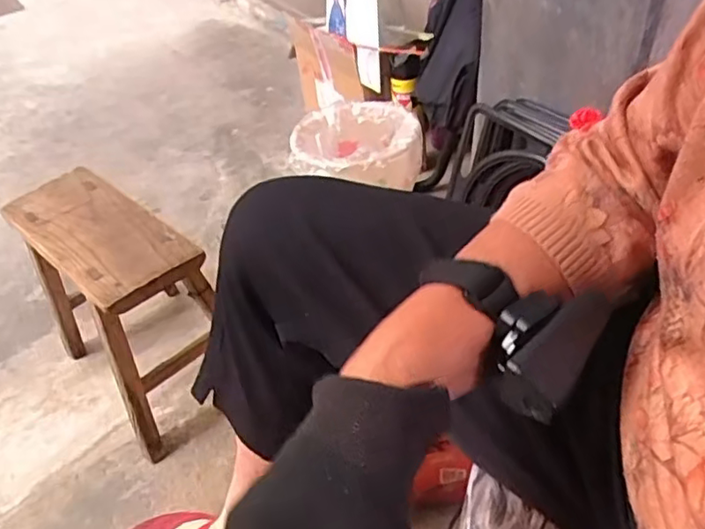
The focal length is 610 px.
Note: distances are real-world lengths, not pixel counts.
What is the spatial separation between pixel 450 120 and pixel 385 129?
0.388ft

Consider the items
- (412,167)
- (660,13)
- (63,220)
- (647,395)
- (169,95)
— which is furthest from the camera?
(169,95)

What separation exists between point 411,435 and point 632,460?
0.379ft

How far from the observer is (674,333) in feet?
0.876

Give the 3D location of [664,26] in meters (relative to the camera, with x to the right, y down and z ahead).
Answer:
(0.369, -0.282, 0.709)

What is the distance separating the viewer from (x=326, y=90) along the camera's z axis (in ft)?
4.517

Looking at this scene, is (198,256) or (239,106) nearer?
(198,256)

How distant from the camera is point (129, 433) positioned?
924 mm

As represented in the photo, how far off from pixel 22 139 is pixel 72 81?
0.850 ft

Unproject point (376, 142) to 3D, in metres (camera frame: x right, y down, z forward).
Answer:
(0.044, -0.223, 1.107)

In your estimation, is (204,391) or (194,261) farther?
(194,261)

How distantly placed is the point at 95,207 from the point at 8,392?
394mm

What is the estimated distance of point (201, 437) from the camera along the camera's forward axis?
89.3cm

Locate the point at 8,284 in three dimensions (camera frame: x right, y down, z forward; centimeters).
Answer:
(-69.2, 4.0, 123.8)

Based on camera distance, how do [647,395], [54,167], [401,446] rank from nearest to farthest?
[401,446] → [647,395] → [54,167]

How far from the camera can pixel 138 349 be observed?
104.3 cm

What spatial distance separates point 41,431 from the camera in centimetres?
94.8

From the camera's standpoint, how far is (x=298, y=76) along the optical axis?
1589 millimetres

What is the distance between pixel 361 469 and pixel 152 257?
1.970 ft

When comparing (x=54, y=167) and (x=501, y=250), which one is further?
(x=54, y=167)

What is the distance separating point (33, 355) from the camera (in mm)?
1091

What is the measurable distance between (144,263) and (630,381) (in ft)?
2.053

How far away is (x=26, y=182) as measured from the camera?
146.0 cm
